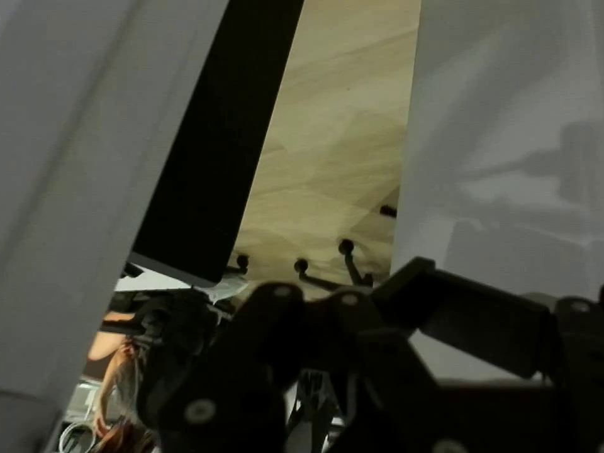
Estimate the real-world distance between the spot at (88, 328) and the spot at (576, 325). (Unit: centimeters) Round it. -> Approximately 15cm.
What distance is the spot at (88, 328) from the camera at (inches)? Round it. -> Its depth is about 7in.
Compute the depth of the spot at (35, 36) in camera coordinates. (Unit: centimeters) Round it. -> Somewhere near 15cm.
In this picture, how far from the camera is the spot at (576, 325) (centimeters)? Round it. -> It's 11cm away.
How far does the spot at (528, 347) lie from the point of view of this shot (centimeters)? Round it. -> Approximately 10cm.
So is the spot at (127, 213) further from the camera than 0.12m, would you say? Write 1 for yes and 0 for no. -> 1
